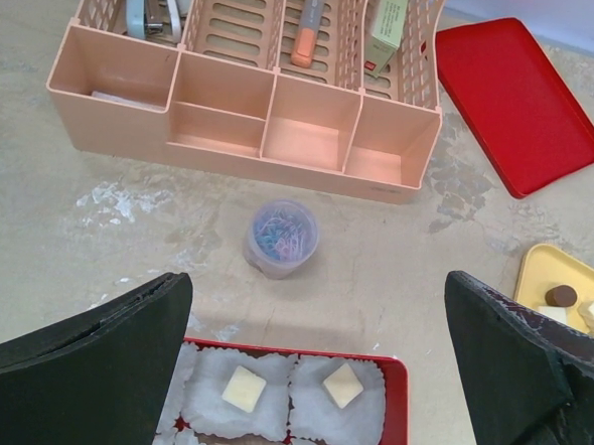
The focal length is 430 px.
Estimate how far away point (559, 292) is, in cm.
47.4
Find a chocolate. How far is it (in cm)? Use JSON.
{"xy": [562, 297], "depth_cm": 47.2}
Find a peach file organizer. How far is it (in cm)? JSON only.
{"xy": [321, 128], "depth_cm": 44.3}
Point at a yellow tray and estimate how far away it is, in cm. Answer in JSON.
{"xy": [550, 270], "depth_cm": 50.1}
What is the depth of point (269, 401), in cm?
34.3
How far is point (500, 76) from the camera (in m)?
0.603
